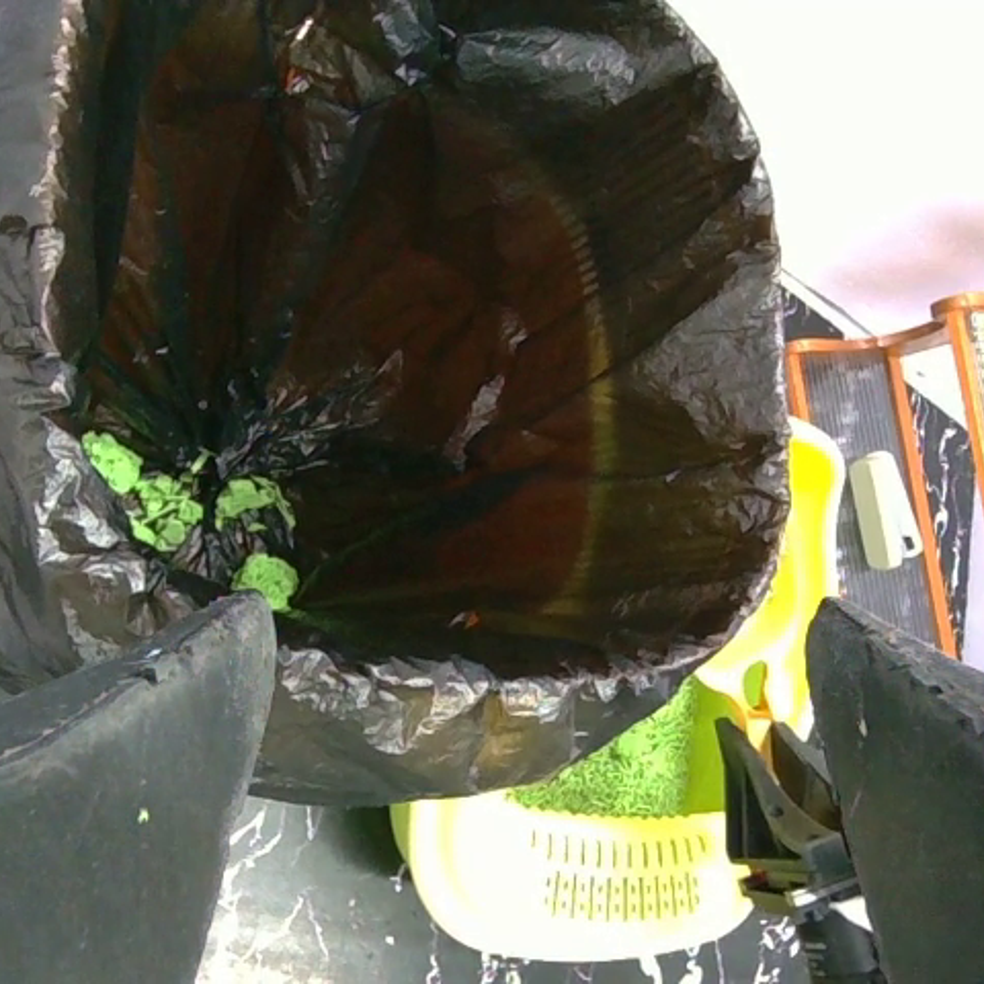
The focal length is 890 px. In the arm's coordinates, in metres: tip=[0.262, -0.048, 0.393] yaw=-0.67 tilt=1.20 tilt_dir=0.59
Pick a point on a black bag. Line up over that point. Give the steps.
Black bag: at (335, 244)
Spot straight below the gripper: (83, 660)
Error right in the image ≈ 0.057 m
Error up in the image ≈ 0.182 m
Image right, in the arm's axes = (cos(yaw), sin(yaw)) = (cos(-0.67), sin(-0.67)) = (0.784, -0.621)
Image up, in the arm's axes = (-sin(yaw), cos(yaw)) = (0.621, 0.784)
Move = error right * image right + error up * image up = 0.057 * (0.784, -0.621) + 0.182 * (0.621, 0.784) = (0.158, 0.107) m
Target = tip + move = (0.262, -0.048) + (0.158, 0.107) = (0.420, 0.059) m
Distance to move = sqrt(0.158^2 + 0.107^2) = 0.191 m
Lined up already (within 0.02 m)? 0.191 >= 0.02, so no
